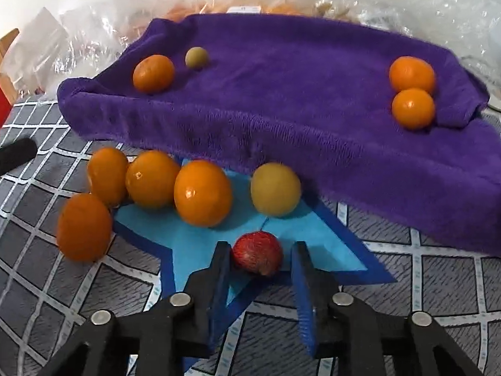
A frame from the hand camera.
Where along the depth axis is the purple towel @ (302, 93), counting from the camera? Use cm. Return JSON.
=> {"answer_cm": 20.2}
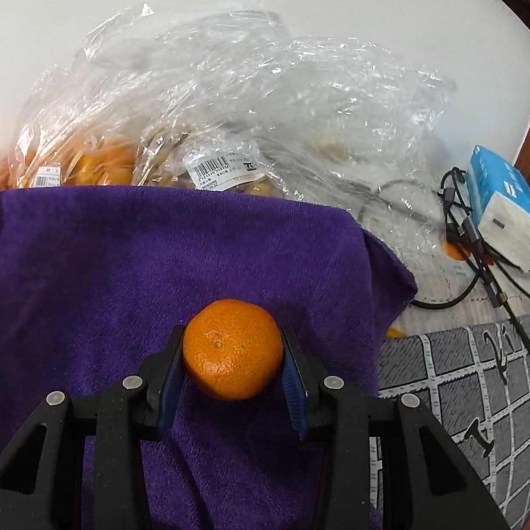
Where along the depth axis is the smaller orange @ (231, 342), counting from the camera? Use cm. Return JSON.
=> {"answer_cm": 9.2}
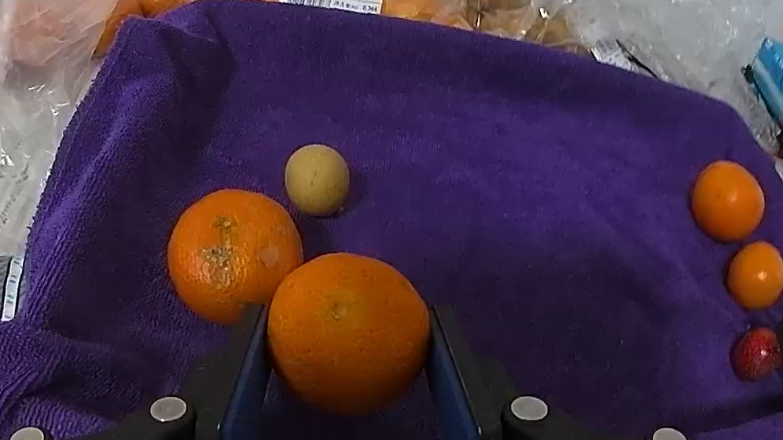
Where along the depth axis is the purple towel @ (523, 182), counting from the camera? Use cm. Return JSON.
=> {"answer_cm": 20.4}
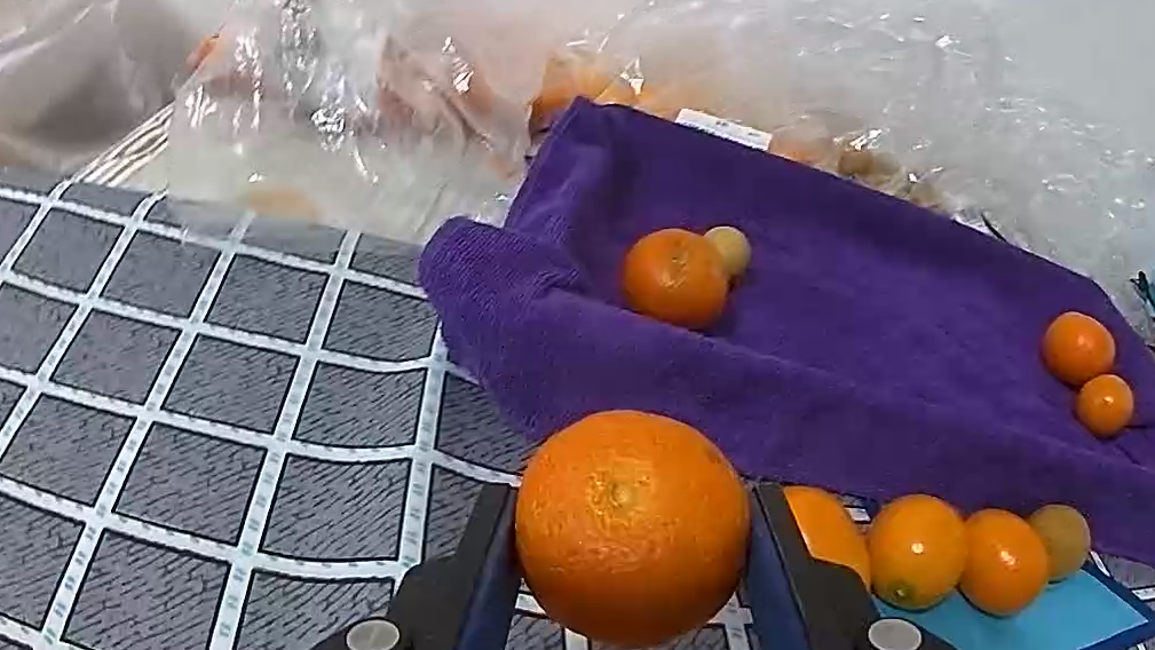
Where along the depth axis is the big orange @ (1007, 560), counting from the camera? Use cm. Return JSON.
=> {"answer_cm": 18.4}
